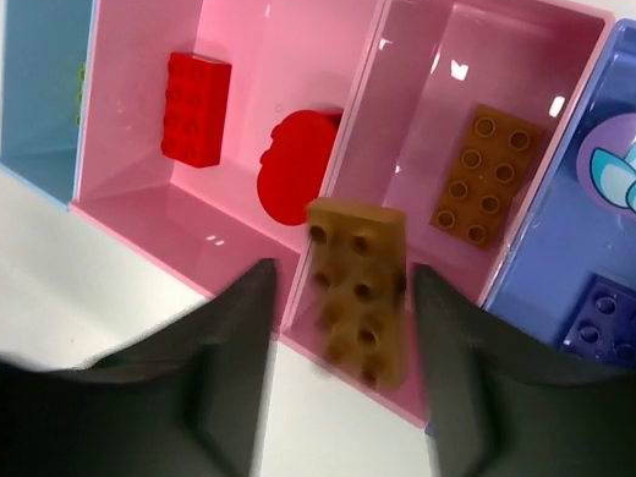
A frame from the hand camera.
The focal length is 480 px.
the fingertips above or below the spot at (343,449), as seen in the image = Above.
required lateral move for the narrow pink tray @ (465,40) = Right.
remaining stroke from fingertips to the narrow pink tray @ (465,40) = 124 millimeters.
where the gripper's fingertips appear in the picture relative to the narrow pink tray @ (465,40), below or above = Below.
